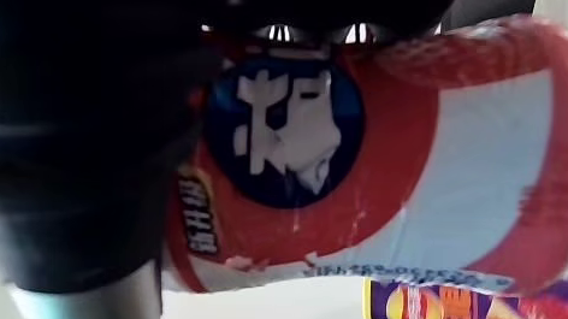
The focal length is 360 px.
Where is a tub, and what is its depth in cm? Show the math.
Location: (412, 167)
Endpoints: (381, 280), (383, 49)
Span in the image = √((383 − 381)² + (280 − 49)²) = 231 px
Physical span ≈ 4.9 cm
Depth = focal length × physical span ÷ span in the image = 360 × 4.9 ÷ 231 = 7.6 cm
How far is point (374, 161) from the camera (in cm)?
7.3
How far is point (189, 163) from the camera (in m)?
0.07
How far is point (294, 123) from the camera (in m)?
0.07
